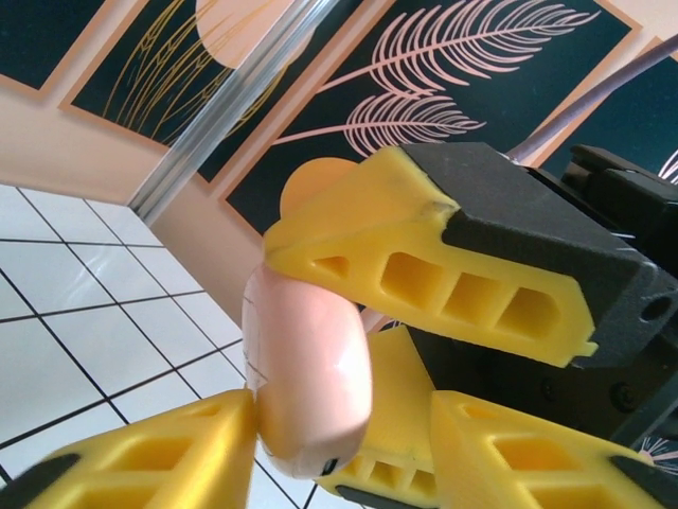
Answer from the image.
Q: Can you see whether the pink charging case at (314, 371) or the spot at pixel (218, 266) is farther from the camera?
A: spot at pixel (218, 266)
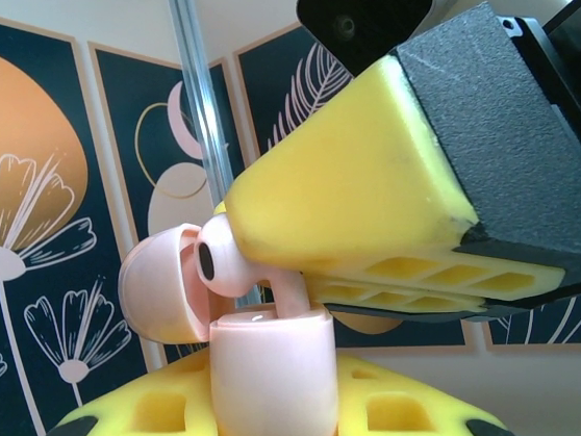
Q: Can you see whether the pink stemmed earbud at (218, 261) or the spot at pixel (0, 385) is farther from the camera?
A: spot at pixel (0, 385)
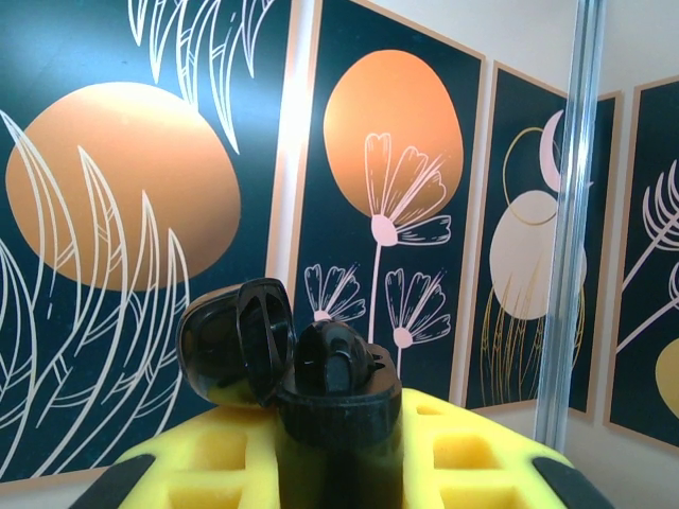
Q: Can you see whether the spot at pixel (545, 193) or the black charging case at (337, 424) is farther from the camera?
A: spot at pixel (545, 193)
